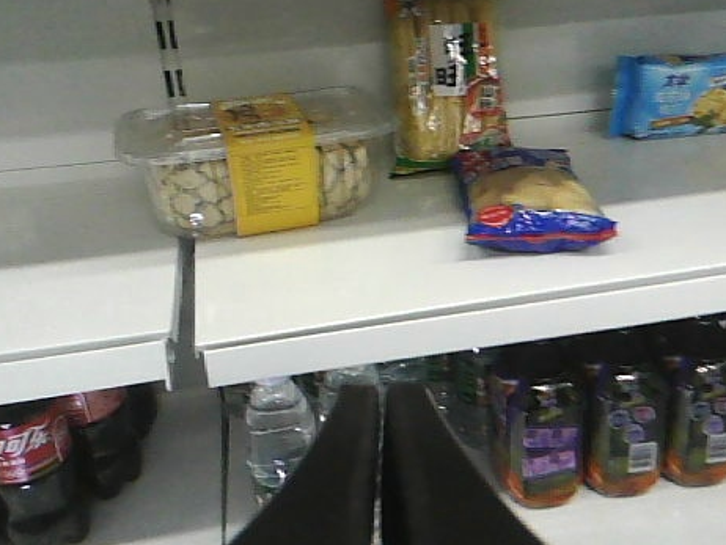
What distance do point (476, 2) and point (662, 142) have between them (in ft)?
0.866

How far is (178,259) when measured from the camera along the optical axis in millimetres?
665

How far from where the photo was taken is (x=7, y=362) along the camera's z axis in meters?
0.550

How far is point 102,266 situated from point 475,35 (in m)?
0.430

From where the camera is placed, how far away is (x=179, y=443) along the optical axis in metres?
0.907

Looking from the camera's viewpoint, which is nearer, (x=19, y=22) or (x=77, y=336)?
(x=77, y=336)

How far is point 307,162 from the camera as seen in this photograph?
0.666 metres

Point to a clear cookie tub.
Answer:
(250, 164)

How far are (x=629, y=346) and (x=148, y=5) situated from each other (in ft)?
1.970

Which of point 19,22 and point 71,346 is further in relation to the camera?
point 19,22

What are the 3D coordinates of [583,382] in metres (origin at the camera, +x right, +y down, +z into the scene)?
(0.219, 0.109, 0.768)

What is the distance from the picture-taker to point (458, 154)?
2.580 ft

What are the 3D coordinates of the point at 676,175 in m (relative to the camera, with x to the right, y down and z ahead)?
(0.316, -0.099, 0.775)

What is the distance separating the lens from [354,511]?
8.2 cm

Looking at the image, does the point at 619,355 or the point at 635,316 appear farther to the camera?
the point at 619,355

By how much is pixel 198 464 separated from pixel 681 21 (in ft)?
2.472

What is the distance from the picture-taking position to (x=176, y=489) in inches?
33.50

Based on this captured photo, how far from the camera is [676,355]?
779mm
